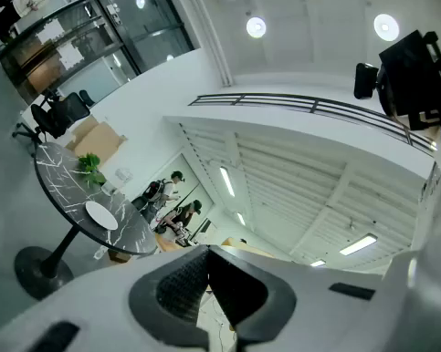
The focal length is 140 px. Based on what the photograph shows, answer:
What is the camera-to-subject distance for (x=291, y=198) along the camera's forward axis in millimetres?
2839

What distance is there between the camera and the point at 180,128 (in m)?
3.84

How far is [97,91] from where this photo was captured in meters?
2.15

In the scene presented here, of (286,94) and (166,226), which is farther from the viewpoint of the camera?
(286,94)

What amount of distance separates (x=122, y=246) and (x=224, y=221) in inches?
245.97

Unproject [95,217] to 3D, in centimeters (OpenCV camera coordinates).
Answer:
(-42.8, 14.4, 35.5)

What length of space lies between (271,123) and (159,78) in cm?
307.2

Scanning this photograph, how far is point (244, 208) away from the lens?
482.3 centimetres

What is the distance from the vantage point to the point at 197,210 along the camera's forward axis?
2257 mm

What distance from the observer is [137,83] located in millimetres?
2572

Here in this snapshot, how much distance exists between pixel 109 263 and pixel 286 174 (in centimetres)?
299.6

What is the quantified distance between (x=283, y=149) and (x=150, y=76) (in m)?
3.45

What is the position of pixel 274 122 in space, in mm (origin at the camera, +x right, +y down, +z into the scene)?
(699, -685, 1677)

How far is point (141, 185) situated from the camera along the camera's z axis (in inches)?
139.68

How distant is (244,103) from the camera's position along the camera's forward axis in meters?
2.70

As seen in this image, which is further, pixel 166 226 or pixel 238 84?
pixel 238 84

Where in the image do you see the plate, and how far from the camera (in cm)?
(101, 214), 40.9 cm

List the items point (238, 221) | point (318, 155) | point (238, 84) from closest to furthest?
point (318, 155), point (238, 84), point (238, 221)
